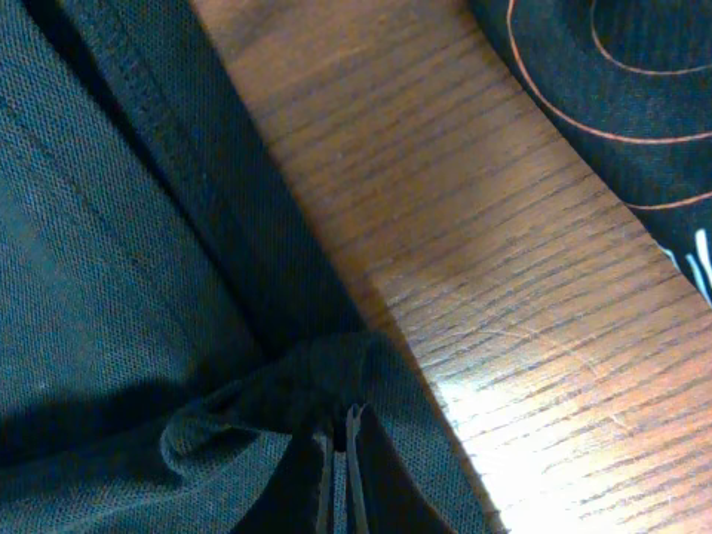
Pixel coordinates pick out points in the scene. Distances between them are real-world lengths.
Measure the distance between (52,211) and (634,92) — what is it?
0.12 m

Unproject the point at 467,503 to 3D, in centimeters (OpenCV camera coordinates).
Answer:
(2.7, 5.6, 11.6)

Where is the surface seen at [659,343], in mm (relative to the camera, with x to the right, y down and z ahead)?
(67, 17, 109)

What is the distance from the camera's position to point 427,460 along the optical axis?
112 millimetres

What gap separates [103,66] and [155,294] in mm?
49

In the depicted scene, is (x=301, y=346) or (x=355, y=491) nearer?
(x=355, y=491)

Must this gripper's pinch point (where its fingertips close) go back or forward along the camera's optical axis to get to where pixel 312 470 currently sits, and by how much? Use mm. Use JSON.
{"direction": "back", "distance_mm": 26}

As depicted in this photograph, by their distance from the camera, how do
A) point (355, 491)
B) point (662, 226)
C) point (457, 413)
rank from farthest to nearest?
point (457, 413), point (662, 226), point (355, 491)

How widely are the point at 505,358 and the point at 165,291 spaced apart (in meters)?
0.08

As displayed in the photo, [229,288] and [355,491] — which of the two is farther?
[229,288]

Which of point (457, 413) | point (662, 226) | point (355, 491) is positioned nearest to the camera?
point (355, 491)

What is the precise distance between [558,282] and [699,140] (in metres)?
0.04

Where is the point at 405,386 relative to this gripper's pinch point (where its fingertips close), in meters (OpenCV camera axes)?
(0.015, -0.008, 0.014)

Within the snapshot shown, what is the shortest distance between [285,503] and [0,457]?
10.1cm

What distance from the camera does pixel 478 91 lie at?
98 millimetres

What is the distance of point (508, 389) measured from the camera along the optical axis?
0.11 m

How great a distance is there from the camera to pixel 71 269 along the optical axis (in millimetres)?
105

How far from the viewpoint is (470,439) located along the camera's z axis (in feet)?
0.38

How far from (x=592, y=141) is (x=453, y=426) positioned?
69 mm

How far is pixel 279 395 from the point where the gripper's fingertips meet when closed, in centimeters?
1.7

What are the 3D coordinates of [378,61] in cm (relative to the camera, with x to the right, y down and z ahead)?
(0.5, -4.2, 9.7)

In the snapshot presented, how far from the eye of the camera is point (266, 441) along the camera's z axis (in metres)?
0.11

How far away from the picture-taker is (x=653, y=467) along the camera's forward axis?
11.6 cm

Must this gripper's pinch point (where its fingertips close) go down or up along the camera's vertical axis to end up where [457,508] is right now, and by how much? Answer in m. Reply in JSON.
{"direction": "down", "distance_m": 0.023}

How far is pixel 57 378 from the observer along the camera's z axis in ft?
0.37

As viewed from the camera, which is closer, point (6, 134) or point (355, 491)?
point (355, 491)

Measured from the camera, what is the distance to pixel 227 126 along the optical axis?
0.328 ft
